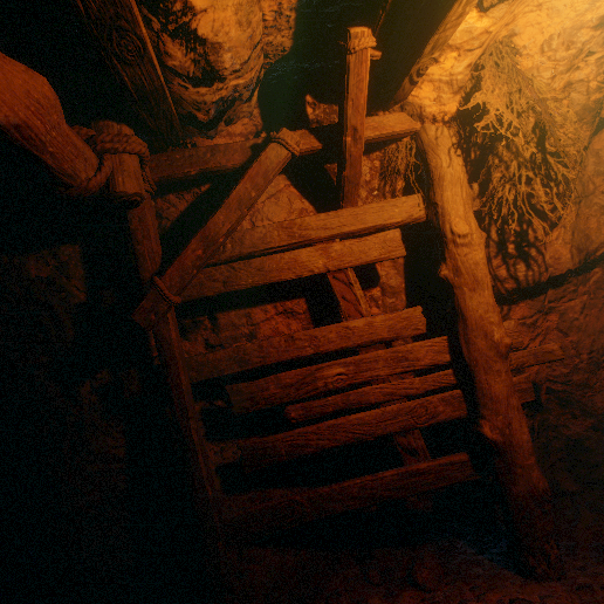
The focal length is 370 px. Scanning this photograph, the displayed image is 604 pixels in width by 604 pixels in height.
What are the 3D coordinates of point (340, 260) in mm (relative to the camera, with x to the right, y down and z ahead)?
(323, -371, 3316)

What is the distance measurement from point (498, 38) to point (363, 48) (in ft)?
4.37

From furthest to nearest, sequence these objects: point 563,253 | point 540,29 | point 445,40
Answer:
point 563,253 > point 540,29 > point 445,40

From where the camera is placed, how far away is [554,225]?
383 centimetres

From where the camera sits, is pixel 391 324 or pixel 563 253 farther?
pixel 563 253

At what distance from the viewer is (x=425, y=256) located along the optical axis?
12.5 ft

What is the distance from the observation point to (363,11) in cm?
252

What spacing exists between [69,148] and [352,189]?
2218 millimetres

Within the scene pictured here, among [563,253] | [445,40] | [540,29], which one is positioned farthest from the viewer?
[563,253]

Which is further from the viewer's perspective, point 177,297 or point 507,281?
point 507,281

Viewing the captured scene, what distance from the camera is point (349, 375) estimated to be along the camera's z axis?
10.9 ft

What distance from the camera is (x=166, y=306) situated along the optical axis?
109 inches

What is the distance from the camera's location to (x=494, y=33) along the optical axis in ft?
9.29

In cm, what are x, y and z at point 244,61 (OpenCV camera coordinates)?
(-41, -167, 252)

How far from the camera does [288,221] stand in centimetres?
326

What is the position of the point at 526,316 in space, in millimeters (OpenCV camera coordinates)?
(2268, 140, 4003)

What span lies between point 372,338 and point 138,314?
6.38 feet

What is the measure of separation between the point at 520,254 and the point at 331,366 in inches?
88.7

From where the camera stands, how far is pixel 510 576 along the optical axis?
3319mm

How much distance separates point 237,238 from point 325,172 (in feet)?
3.79

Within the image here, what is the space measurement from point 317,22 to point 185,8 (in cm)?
110

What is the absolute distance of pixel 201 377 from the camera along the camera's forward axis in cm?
313
